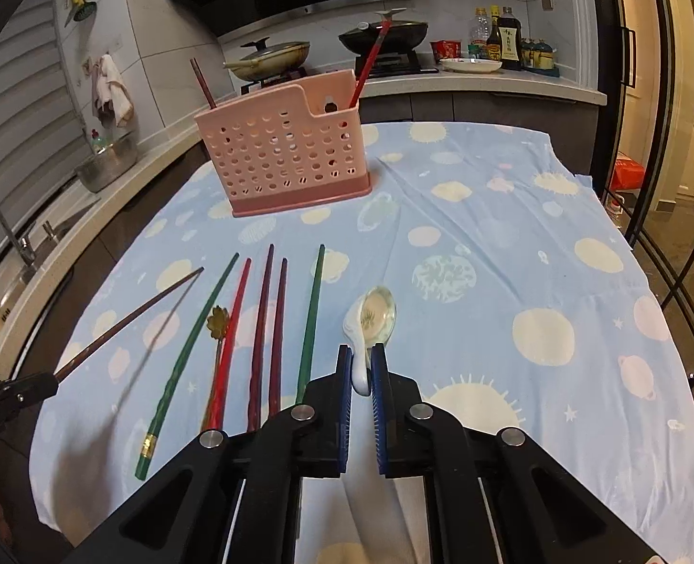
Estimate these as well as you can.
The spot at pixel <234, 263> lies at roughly 29.2cm from the camera.
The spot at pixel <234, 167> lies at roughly 31.7cm from the camera.
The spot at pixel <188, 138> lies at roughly 76.0cm from the camera.
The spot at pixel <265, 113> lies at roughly 26.6cm from the camera.
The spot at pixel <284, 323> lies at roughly 22.5cm from the camera.
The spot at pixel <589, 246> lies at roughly 21.2cm from the camera.
